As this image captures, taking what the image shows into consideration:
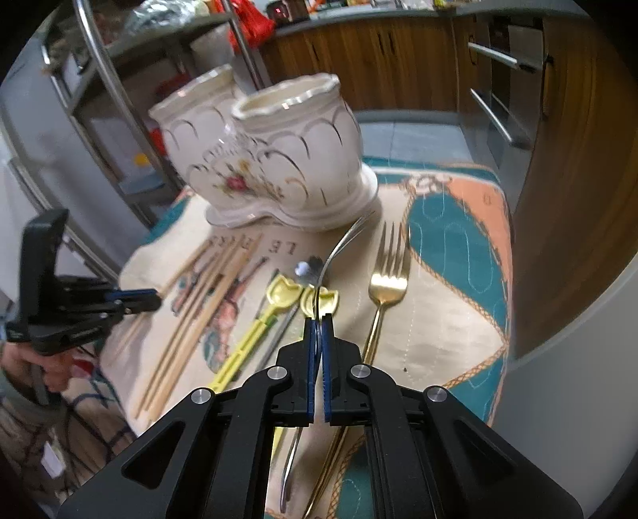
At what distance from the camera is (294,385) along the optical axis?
0.253ft

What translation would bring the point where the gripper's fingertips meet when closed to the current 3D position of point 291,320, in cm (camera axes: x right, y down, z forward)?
(-2.1, 0.4, 4.3)

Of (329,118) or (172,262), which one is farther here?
(172,262)

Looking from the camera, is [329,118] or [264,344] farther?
[264,344]

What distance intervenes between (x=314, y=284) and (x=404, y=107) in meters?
1.58

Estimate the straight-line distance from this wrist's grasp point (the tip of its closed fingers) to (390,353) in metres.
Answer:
0.05

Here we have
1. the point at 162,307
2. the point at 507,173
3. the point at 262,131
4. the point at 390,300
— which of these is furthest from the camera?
the point at 507,173

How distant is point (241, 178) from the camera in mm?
181

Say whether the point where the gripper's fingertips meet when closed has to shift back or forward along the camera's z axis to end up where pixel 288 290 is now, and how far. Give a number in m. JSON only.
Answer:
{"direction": "forward", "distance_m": 0.056}

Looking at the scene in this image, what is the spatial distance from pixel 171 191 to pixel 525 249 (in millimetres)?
906

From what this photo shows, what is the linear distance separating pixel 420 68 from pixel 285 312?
1569mm

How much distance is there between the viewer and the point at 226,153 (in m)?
0.16

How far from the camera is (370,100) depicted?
1301 millimetres

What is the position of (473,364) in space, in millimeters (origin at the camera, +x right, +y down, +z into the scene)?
(93, 61, 119)

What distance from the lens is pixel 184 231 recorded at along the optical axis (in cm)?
28.0

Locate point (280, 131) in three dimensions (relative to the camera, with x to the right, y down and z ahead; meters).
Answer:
(-0.024, -0.082, 0.135)

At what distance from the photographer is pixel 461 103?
1.04 m

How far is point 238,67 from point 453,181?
1.48 metres

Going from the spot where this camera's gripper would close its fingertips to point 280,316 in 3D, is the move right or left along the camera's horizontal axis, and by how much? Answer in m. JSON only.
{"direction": "left", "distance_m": 0.030}

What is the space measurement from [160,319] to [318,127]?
223 millimetres

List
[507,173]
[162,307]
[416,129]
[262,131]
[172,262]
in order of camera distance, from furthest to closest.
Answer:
[416,129] → [507,173] → [172,262] → [162,307] → [262,131]

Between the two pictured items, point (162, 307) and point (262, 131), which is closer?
point (262, 131)

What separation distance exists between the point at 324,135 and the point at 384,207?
9.8 cm

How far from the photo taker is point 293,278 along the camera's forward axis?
0.19m

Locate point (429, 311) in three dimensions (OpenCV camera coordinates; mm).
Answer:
(72, 31, 148)

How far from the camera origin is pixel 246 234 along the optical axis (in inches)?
9.53

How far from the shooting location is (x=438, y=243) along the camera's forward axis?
177 millimetres
